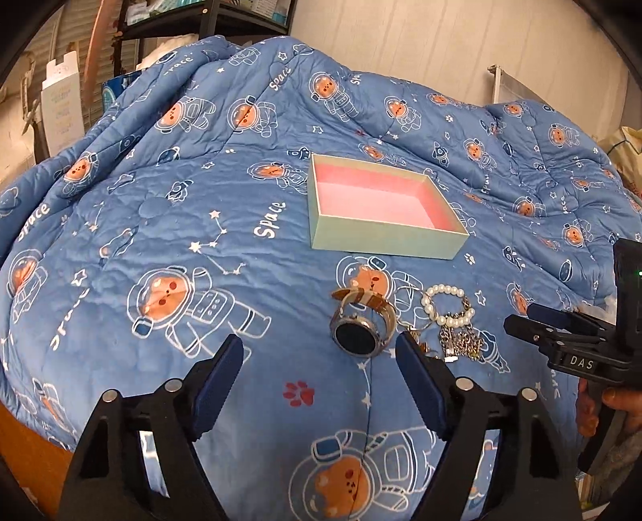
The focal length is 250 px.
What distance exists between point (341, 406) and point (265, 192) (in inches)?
11.08

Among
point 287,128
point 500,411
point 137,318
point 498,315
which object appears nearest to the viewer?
point 500,411

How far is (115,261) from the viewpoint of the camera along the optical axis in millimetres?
195

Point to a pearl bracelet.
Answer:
(445, 304)

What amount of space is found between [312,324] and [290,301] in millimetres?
29

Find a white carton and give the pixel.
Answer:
(62, 104)

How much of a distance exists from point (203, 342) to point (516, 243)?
1.711 feet

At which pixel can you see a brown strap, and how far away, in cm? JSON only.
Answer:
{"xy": [372, 300], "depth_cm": 22.6}

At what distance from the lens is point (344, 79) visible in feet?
1.545

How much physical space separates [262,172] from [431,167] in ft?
1.384

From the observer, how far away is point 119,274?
7.34 inches

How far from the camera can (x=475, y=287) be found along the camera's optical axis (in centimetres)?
27.7

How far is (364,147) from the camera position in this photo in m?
0.508

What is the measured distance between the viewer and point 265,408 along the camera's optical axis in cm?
14.3

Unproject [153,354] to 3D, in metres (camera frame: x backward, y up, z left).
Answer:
(-0.147, -0.064, 0.126)

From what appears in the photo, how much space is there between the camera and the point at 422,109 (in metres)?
0.499

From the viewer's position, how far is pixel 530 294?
300 millimetres

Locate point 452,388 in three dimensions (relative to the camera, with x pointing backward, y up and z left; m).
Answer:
(-0.068, -0.040, -0.045)

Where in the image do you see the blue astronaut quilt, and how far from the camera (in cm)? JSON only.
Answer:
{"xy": [160, 240], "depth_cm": 22.9}

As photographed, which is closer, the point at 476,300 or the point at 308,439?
the point at 308,439

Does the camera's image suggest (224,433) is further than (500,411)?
Yes
